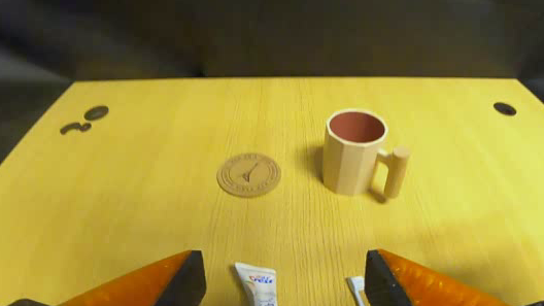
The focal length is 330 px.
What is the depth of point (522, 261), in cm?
29.5
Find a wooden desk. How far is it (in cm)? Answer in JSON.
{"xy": [539, 216], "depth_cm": 34.9}
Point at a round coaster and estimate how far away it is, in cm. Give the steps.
Position in the image: (248, 174)
Edges: (216, 175), (280, 175)
Apparent size = 280 - 216 = 64 px
Real size ≈ 9.0 cm
Distance = focal length * real size / apparent size = 330 * 9.0 / 64 = 46.4 cm
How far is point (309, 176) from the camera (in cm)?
45.1
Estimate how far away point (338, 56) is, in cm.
66.5
